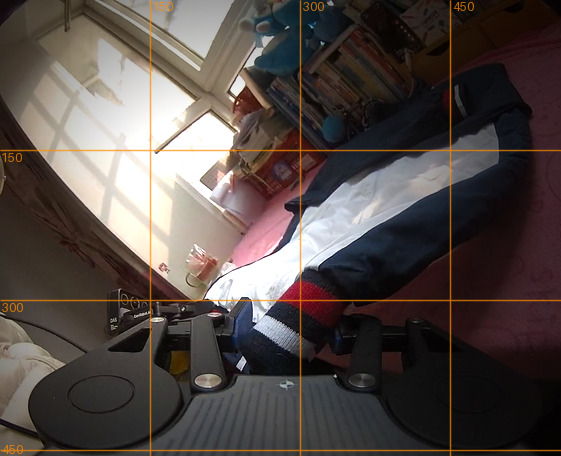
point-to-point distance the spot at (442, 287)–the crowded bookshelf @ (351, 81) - 64.9 cm
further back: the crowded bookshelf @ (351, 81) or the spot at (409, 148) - the crowded bookshelf @ (351, 81)
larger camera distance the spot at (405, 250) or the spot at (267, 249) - the spot at (267, 249)
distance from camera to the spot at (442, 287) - 17.4 cm
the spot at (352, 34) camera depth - 46.2 cm
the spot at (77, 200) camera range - 70.4 cm
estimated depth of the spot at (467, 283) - 15.5 cm
